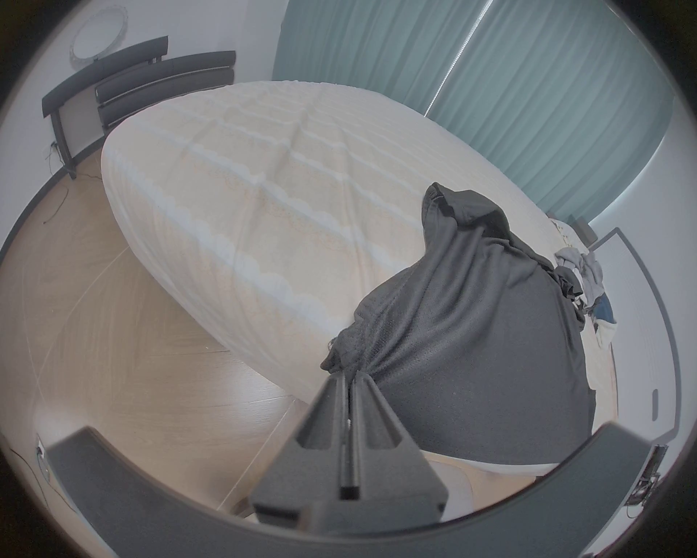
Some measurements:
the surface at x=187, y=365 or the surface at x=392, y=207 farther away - The surface at x=187, y=365
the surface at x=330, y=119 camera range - 304 mm
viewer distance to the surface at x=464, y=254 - 184 mm
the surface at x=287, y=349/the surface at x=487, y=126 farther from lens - The surface at x=487, y=126
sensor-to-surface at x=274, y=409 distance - 394 mm
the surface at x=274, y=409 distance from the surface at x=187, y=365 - 256 mm
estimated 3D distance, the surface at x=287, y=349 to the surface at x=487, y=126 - 1804 mm
